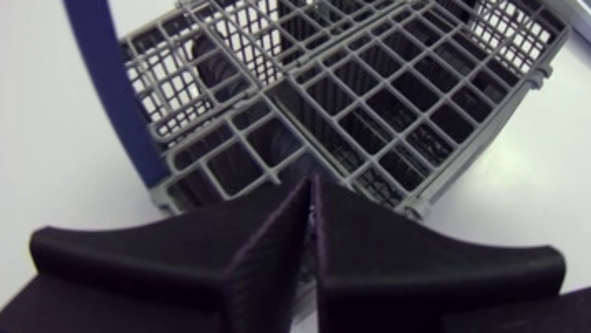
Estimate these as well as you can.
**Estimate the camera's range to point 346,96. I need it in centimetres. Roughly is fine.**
About 16 cm from the camera.

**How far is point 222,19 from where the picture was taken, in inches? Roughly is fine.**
Estimated at 7 in.

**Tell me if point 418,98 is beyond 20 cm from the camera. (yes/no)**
no

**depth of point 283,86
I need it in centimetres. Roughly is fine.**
Roughly 14 cm from the viewpoint.

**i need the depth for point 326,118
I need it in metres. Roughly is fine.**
Somewhere near 0.14 m.

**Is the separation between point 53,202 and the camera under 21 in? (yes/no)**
yes

